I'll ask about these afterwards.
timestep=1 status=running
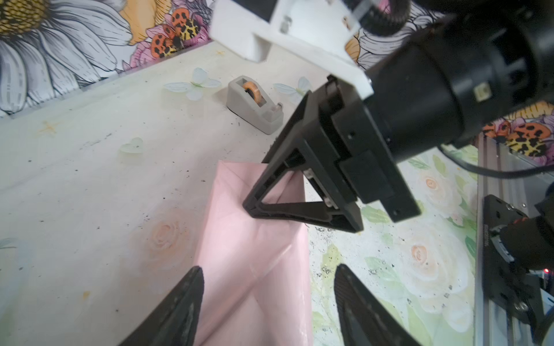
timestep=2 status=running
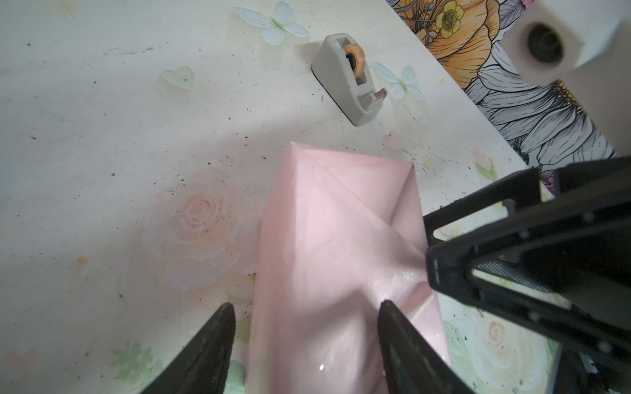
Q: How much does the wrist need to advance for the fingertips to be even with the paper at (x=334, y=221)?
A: Around 1.1 in.
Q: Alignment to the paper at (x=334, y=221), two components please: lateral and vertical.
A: 0.6 in right; 1.0 in up.
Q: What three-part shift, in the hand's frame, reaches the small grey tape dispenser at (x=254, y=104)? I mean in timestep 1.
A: 0.9 in left; 0.8 in up; 12.5 in forward.
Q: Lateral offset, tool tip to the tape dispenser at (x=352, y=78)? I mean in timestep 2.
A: 2.6 in right.
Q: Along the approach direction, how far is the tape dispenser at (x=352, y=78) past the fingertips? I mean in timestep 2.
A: Around 10.9 in.
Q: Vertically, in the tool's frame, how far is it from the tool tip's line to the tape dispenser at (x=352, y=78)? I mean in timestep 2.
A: 3.1 in up.
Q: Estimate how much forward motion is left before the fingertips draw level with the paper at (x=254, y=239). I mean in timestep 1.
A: Around 1.7 in.
